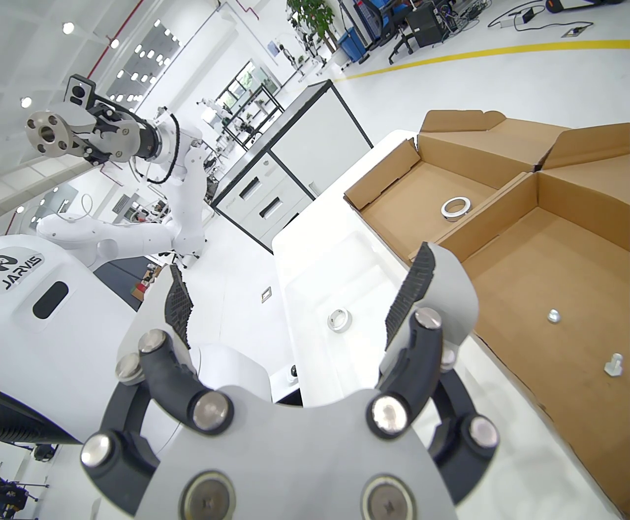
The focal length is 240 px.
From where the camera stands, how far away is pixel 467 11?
2.48 metres

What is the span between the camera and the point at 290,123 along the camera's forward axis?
3.154 ft

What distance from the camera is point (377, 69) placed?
3528 millimetres

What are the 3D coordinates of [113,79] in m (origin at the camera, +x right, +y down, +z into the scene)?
(-3.728, -3.461, 4.500)

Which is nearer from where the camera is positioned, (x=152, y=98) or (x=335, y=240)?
(x=335, y=240)

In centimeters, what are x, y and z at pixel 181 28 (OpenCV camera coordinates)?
(-236.7, -447.5, 446.0)

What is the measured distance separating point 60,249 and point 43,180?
16.823ft

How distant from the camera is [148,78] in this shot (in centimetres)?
477.2

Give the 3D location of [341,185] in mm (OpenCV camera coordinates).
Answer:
(133, -223, 793)

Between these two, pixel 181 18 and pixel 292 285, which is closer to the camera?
pixel 292 285

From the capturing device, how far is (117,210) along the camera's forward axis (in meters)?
5.14

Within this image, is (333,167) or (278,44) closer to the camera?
(333,167)

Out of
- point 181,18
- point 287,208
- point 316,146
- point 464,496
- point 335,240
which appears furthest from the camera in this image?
point 181,18

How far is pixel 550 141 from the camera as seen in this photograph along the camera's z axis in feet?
1.43

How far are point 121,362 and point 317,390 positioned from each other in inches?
16.12

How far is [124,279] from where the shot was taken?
367.0 cm

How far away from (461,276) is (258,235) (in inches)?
45.45

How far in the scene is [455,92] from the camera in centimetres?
184.9

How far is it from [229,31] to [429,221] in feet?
20.59

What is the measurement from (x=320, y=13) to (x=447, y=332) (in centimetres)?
589.9

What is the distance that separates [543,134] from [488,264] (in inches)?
15.22

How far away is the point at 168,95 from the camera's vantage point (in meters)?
4.96

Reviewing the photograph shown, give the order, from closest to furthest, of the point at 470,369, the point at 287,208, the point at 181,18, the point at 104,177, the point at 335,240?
the point at 470,369 → the point at 335,240 → the point at 287,208 → the point at 181,18 → the point at 104,177
